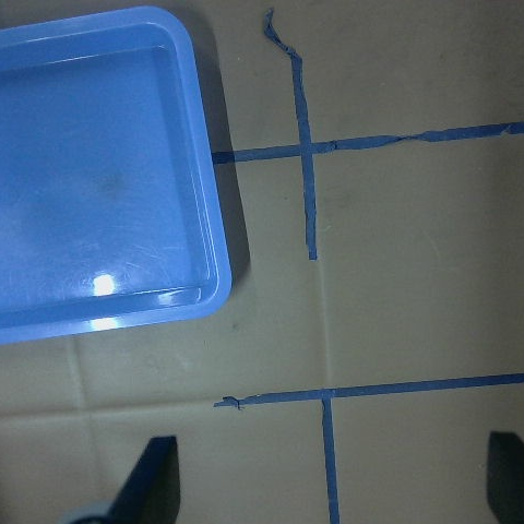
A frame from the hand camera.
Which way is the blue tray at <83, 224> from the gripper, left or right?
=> Left
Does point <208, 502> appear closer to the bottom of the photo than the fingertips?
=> Yes
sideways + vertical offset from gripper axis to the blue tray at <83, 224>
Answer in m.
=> Left 0.208 m, up 0.064 m
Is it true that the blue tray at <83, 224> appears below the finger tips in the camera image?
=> No
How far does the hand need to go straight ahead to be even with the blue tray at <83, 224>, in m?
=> 0.318 m
